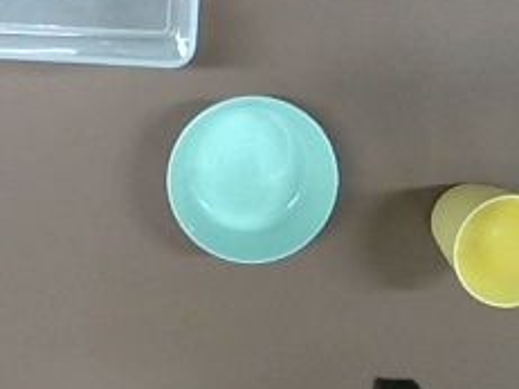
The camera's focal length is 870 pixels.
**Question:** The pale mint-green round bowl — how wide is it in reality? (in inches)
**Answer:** 4.8

